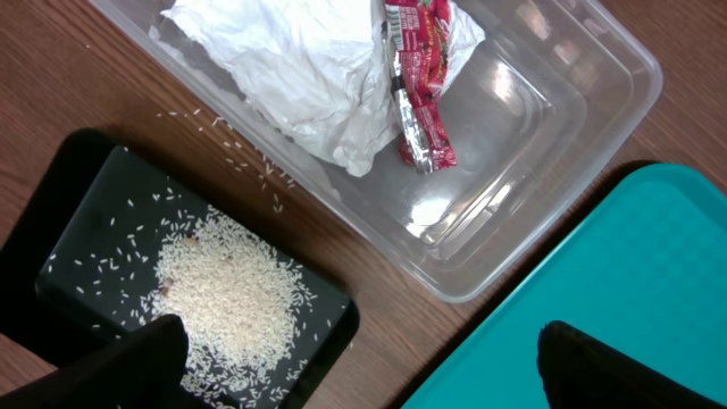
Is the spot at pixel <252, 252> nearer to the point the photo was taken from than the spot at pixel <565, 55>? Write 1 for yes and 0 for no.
0
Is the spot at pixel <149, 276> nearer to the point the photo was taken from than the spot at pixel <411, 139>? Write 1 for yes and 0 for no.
0
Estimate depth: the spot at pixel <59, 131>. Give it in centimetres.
32.0 cm.
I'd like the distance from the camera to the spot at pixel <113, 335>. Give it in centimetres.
33.3 cm.
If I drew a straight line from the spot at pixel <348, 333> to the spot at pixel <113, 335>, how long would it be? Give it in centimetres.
21.6 cm.
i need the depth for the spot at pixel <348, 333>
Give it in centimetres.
31.8 cm.
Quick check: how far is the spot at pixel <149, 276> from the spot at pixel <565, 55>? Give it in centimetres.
37.9 cm.
